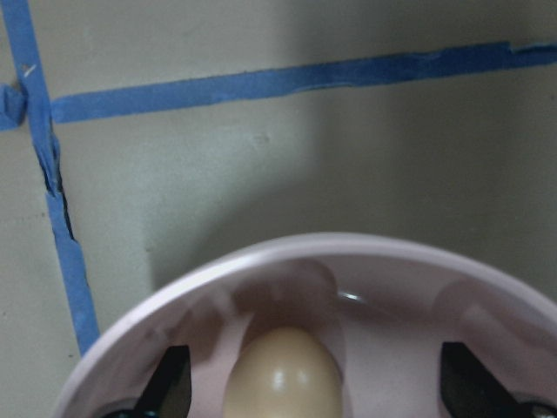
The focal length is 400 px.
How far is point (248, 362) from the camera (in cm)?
14.0
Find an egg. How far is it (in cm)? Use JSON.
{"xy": [284, 374], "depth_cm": 13.4}
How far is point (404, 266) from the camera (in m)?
0.156
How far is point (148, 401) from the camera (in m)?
0.113
